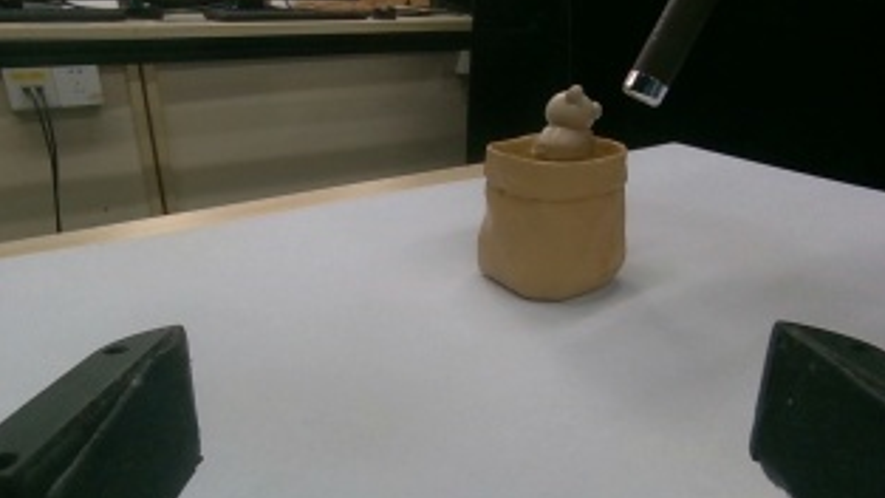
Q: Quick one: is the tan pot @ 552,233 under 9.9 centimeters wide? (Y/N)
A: Y
